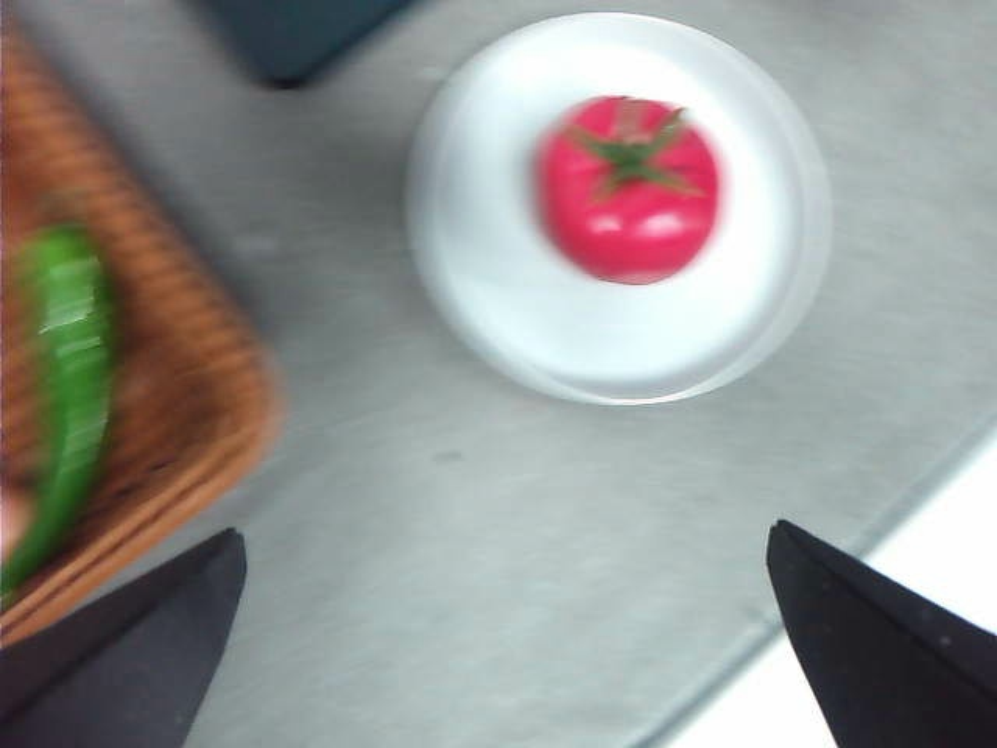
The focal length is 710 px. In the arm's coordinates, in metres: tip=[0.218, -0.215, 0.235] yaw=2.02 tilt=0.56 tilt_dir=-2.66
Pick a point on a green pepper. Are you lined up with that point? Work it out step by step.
Green pepper: pixel (67, 289)
Spot straight below the gripper: (522, 529)
Gap right in the picture ≈ -0.192 m
Gap up in the picture ≈ 0.101 m
Picture right, in the arm's axes = (cos(yaw), sin(yaw)) = (cos(2.02), sin(2.02)) = (-0.434, 0.901)
Picture up, in the arm's axes = (-sin(yaw), cos(yaw)) = (-0.901, -0.434)
Move = gap right × picture right + gap up × picture up = -0.192 × (-0.434, 0.901) + 0.101 × (-0.901, -0.434) = (-0.008, -0.217) m
New position = tip + move = (0.218, -0.215) + (-0.008, -0.217) = (0.210, -0.432) m
Length of the move = √((-0.008)² + (-0.217)²) = 0.217 m
Lined up (within 0.02 m)? 0.217 ≥ 0.02, so no
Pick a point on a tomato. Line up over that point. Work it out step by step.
Tomato: pixel (628, 183)
Spot straight below the gripper: (522, 529)
Gap right in the picture ≈ 0.047 m
Gap up in the picture ≈ 0.146 m
Picture right, in the arm's axes = (cos(yaw), sin(yaw)) = (cos(2.02), sin(2.02)) = (-0.434, 0.901)
Picture up, in the arm's axes = (-sin(yaw), cos(yaw)) = (-0.901, -0.434)
Move = gap right × picture right + gap up × picture up = 0.047 × (-0.434, 0.901) + 0.146 × (-0.901, -0.434) = (-0.152, -0.021) m
New position = tip + move = (0.218, -0.215) + (-0.152, -0.021) = (0.066, -0.236) m
Length of the move = √((-0.152)² + (-0.021)²) = 0.153 m
Lined up already (within 0.02 m)? 0.153 ≥ 0.02, so no
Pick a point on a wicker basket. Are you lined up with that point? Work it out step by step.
Wicker basket: pixel (192, 427)
Spot straight below the gripper: (522, 529)
Gap right in the picture ≈ -0.152 m
Gap up in the picture ≈ 0.048 m
Picture right, in the arm's axes = (cos(yaw), sin(yaw)) = (cos(2.02), sin(2.02)) = (-0.434, 0.901)
Picture up, in the arm's axes = (-sin(yaw), cos(yaw)) = (-0.901, -0.434)
Move = gap right × picture right + gap up × picture up = -0.152 × (-0.434, 0.901) + 0.048 × (-0.901, -0.434) = (0.023, -0.158) m
New position = tip + move = (0.218, -0.215) + (0.023, -0.158) = (0.241, -0.373) m
Length of the move = √(0.023² + (-0.158)²) = 0.160 m
Lined up (within 0.02 m)? 0.160 ≥ 0.02, so no
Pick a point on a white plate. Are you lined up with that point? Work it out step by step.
White plate: pixel (577, 335)
Spot straight below the gripper: (522, 529)
Gap right in the picture ≈ 0.028 m
Gap up in the picture ≈ 0.092 m
Picture right, in the arm's axes = (cos(yaw), sin(yaw)) = (cos(2.02), sin(2.02)) = (-0.434, 0.901)
Picture up, in the arm's axes = (-sin(yaw), cos(yaw)) = (-0.901, -0.434)
Move = gap right × picture right + gap up × picture up = 0.028 × (-0.434, 0.901) + 0.092 × (-0.901, -0.434) = (-0.095, -0.015) m
New position = tip + move = (0.218, -0.215) + (-0.095, -0.015) = (0.123, -0.230) m
Length of the move = √((-0.095)² + (-0.015)²) = 0.096 m
Lined up (within 0.02 m)? 0.096 ≥ 0.02, so no
